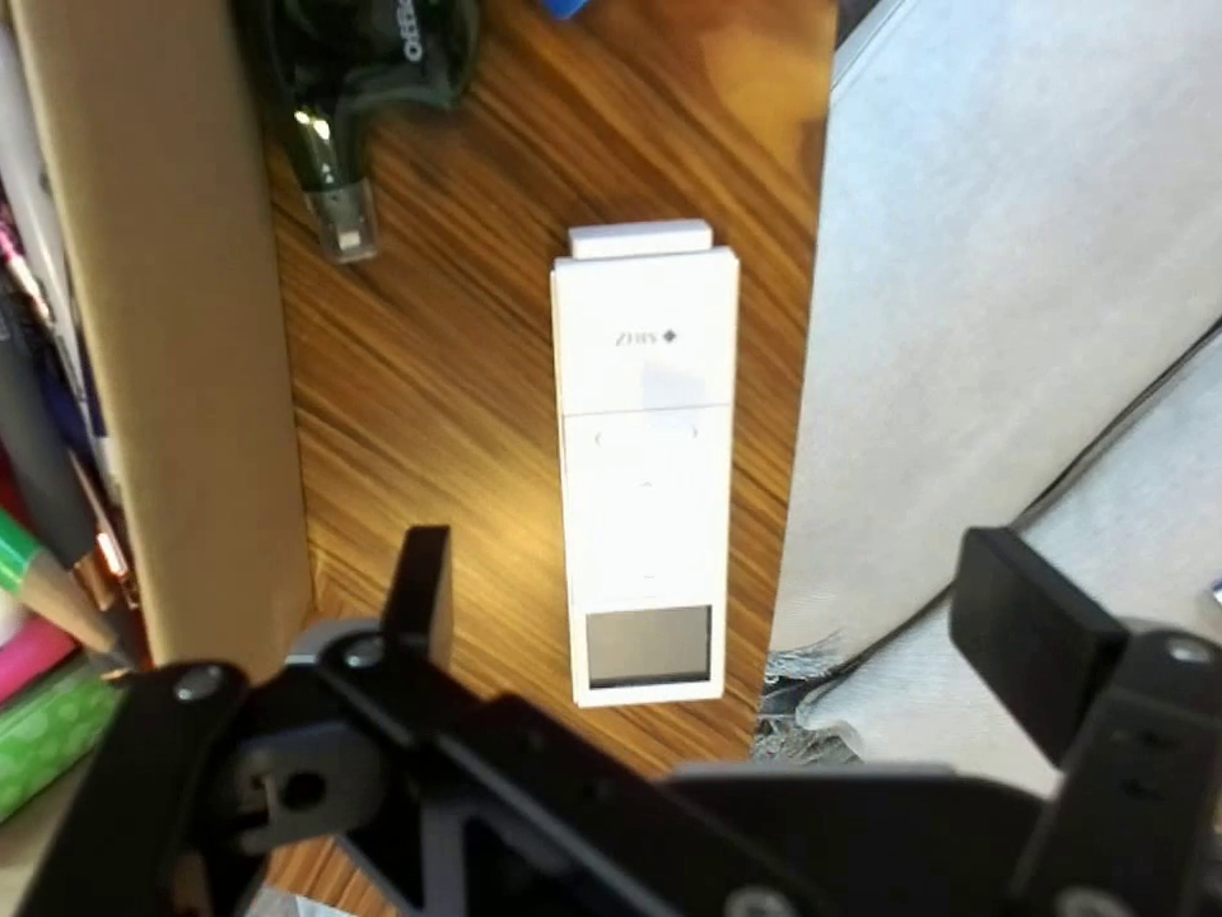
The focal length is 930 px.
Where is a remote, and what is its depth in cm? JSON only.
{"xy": [647, 510], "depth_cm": 23.8}
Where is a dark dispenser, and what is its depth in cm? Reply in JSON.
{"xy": [382, 63], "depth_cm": 19.2}
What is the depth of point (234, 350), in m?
0.189
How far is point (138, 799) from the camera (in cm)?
9.0
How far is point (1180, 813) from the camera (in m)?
0.082
